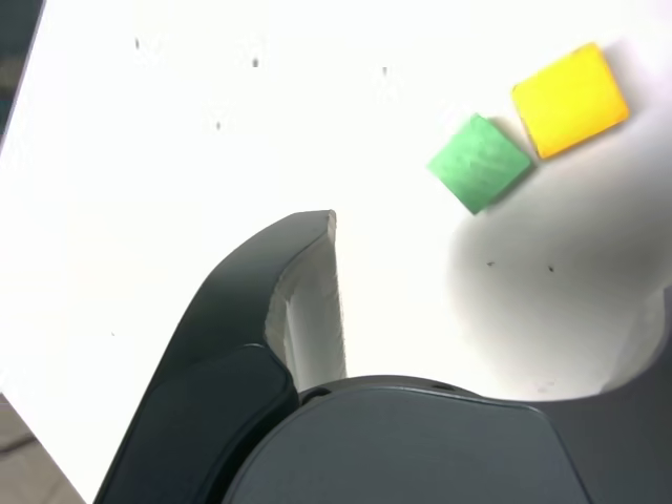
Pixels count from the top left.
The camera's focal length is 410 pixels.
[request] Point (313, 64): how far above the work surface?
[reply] 0 millimeters
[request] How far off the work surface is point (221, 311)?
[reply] 215 millimeters
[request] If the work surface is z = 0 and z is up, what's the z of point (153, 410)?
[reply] 236 millimeters
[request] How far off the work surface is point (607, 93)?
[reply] 35 millimeters
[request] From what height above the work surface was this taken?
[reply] 277 millimeters
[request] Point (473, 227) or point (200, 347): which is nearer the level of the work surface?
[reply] point (473, 227)
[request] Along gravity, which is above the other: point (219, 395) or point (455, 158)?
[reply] point (219, 395)
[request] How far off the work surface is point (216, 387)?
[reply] 229 millimeters
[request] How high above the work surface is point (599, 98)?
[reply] 35 millimeters
